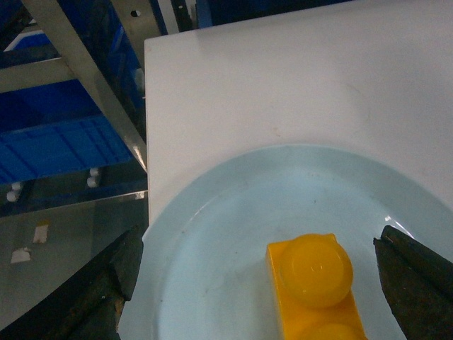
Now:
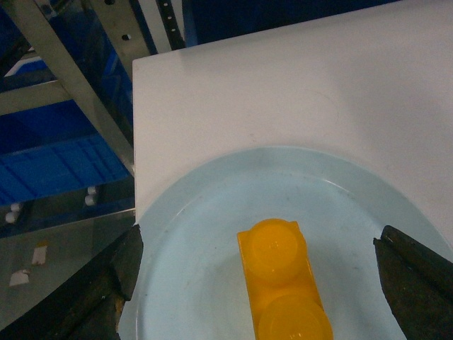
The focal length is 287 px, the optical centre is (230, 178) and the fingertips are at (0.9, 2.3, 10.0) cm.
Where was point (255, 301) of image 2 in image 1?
[290, 323]
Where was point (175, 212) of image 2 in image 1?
[193, 212]
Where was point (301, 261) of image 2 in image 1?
[346, 287]
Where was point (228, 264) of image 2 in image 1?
[250, 271]
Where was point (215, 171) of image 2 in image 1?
[237, 169]
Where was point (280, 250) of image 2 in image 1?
[324, 273]
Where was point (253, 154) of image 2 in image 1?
[278, 152]
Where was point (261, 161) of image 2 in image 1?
[287, 160]
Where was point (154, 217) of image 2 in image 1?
[171, 216]
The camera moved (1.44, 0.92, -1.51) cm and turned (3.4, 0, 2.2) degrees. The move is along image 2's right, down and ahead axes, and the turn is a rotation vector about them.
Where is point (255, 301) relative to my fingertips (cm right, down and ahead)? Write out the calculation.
In image 1: (290, 323)
Lens distortion: small
Corrected for the turn = (290, 323) rotated by (-3.4, 0, -2.2) degrees = (298, 343)
Shift in x = 298 - 255 = 43 px
Pixels from centre = 298 - 230 = 68 px
Depth = (focal length * move right - pixels from centre * move ahead) / shift = (287 * 1.44 - 68 * (-1.51)) / 43 = (413.28 - (-102.68)) / 43 = 515.96 / 43 = 12.0 cm
Right of the camera = (x - centre x) * depth / focal length = (255 - 230) * 12.0 / 287 = 1.0 cm
Down from the camera = (y - centre y) * depth / focal length = (301 - 178) * 12.0 / 287 = 5.1 cm
Offset = (right, down, depth) - fingertips = (1.0, 5.1, 12.0) - (0.9, 2.3, 10.0) = (0.1, 2.8, 2.0) cm
Would closing now pinch that exact spot? no
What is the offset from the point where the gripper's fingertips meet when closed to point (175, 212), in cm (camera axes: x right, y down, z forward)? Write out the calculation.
In image 1: (193, 212)
Lens distortion: small
Corrected for the turn = (193, 212) rotated by (-3.4, 0, -2.2) degrees = (194, 231)
Shift in x = 194 - 175 = 19 px
Pixels from centre = 194 - 230 = -36 px
Depth = (focal length * move right - pixels from centre * move ahead) / shift = (287 * 1.44 - (-36) * (-1.51)) / 19 = (413.28 - 54.36) / 19 = 358.92 / 19 = 18.9 cm
Right of the camera = (x - centre x) * depth / focal length = (175 - 230) * 18.9 / 287 = -3.6 cm
Down from the camera = (y - centre y) * depth / focal length = (212 - 178) * 18.9 / 287 = 2.2 cm
Offset = (right, down, depth) - fingertips = (-3.6, 2.2, 18.9) - (0.9, 2.3, 10.0) = (-4.5, -0.1, 8.9) cm
Would closing now pinch that exact spot? no
